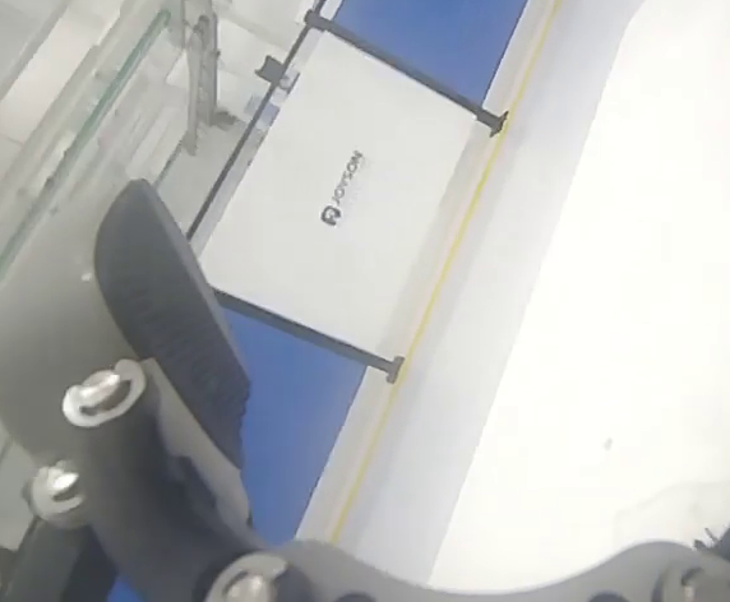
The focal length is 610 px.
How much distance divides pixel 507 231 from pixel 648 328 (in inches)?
89.29

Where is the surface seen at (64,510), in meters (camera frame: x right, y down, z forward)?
(-0.035, 0.024, 0.084)

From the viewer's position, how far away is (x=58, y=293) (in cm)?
9.0

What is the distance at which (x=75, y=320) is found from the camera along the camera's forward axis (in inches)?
3.48

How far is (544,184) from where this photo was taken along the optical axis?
2.429m

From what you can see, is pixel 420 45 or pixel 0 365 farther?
pixel 420 45

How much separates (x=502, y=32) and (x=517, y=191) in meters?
1.230

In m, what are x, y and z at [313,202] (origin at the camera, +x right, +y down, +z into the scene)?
(-0.254, -0.487, 3.086)

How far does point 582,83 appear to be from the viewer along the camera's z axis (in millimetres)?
2432

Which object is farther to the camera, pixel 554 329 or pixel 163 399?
pixel 554 329

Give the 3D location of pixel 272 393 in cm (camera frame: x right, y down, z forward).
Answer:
(-41.4, 41.8, 306.4)

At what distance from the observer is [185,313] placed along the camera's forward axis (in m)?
0.107

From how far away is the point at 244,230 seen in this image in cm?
300.9

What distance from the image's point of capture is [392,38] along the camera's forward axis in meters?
3.149

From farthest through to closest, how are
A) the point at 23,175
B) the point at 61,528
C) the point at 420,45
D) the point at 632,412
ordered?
the point at 23,175, the point at 420,45, the point at 632,412, the point at 61,528

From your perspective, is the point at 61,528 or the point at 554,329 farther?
the point at 554,329

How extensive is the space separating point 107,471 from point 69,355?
0.016 meters

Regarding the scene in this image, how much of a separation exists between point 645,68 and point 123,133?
267.16 inches

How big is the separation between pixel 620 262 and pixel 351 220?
8.927ft

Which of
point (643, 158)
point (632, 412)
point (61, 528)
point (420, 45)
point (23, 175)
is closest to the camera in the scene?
point (61, 528)

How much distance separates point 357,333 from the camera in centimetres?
317.3

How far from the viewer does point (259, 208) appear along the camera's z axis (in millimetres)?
3023

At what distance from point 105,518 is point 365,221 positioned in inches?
122.45
